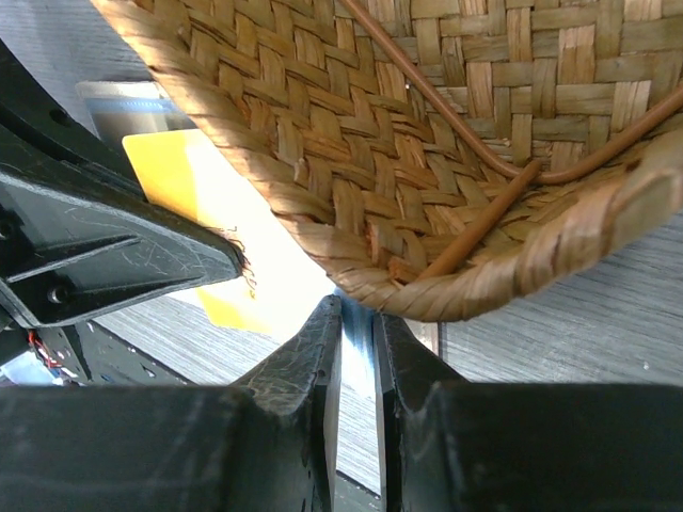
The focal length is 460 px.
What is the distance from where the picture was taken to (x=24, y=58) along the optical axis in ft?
0.74

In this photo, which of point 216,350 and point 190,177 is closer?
point 190,177

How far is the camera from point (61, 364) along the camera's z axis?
1.443 ft

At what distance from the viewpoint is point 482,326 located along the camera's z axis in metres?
0.14

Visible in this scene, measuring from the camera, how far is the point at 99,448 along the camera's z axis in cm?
3.3

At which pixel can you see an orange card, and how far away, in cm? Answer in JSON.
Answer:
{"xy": [193, 176], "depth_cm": 15.8}

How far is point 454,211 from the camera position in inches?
3.32

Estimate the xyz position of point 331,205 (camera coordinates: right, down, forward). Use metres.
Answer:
(-0.001, -0.008, 0.070)

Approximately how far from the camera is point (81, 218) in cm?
16.3

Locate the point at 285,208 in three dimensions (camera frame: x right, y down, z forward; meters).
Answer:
(-0.008, -0.007, 0.065)

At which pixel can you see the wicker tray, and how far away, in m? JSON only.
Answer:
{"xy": [511, 129], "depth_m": 0.101}

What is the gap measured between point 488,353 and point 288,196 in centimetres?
9.9

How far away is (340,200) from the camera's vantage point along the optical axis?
71mm

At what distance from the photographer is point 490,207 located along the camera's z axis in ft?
0.26

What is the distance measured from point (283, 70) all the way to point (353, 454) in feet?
0.62

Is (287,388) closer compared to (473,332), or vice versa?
(287,388)

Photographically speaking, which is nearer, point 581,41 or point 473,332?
point 581,41

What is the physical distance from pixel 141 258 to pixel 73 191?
3.2 cm
